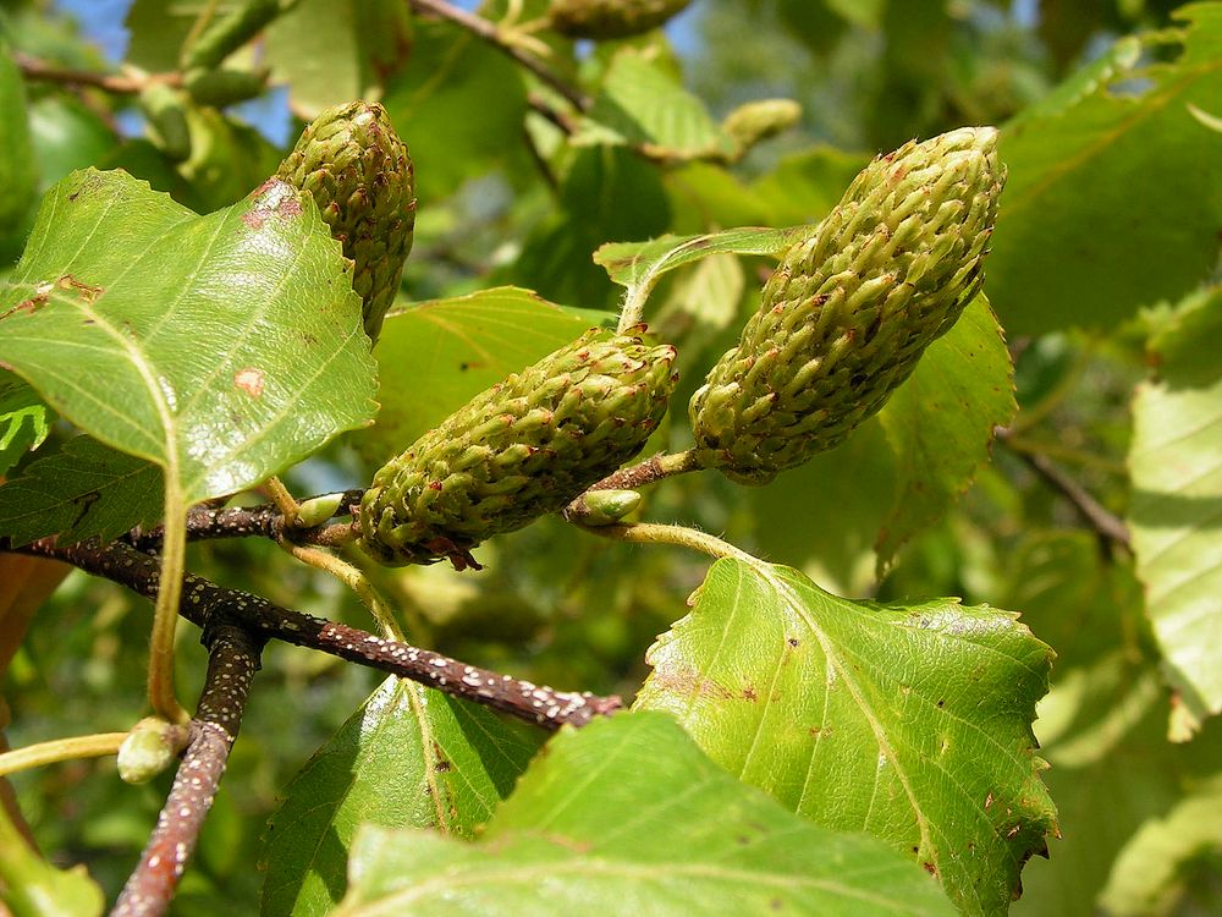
Question: The surface at <802, 730> from the thin stem at <336, 637>, distance (centimetres)? Number only.
Answer: 3.0

Question: What's nearer the camera in this picture, the surface at <978, 633> or the surface at <1218, 18>?
Answer: surface at <978, 633>

Question: Depth reading at the thin stem at <336, 637> (centimetres)? Number only.
Answer: 11.5

Question: Give me the direct distance from the surface at <440, 748> to the small bud at <601, 506>. I need it in centimetres. Number only.
Answer: 1.9

Question: Please tell me the depth of the small bud at <601, 506> as seen from the camera. I need it in centimetres. Number only.
Answer: 12.4

Question: What's the z-distance of the surface at <802, 730> from the camera (centimetres)? Number only.
Answer: 11.8

Question: Compute the depth of the surface at <440, 748> in camera coordinates. I need it in centimetres. Number only.
Answer: 12.4

